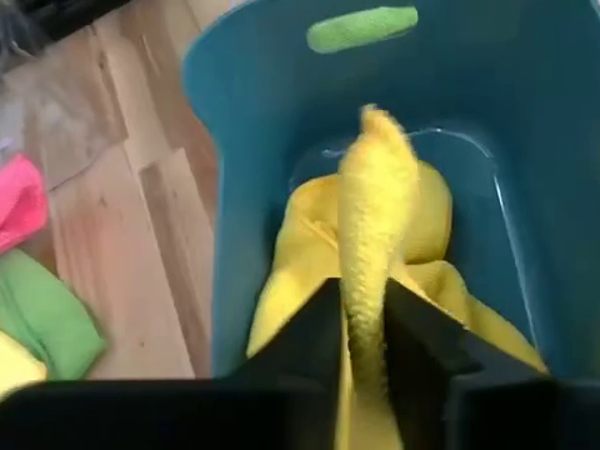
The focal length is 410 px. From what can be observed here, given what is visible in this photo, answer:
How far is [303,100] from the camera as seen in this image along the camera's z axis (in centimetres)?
25.9

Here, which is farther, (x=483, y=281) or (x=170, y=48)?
(x=170, y=48)

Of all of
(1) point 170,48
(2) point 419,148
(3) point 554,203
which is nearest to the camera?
(3) point 554,203

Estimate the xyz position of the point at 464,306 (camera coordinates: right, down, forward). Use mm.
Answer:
(89, 44, 214)

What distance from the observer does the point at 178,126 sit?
0.362 meters

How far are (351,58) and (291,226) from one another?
0.345ft

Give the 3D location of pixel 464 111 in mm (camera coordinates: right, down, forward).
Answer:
(108, -74, 261)

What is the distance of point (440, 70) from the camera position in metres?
0.240

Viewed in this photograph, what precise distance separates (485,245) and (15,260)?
1.144ft

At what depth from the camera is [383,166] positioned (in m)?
0.110

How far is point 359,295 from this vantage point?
9.6 centimetres

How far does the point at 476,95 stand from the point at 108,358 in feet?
1.003

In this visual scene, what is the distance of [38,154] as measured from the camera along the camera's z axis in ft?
1.316

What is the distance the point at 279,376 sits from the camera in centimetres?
5.9

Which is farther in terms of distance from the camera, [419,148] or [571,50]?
[419,148]

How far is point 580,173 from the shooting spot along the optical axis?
0.173 m

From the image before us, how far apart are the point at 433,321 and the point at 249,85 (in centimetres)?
19.5
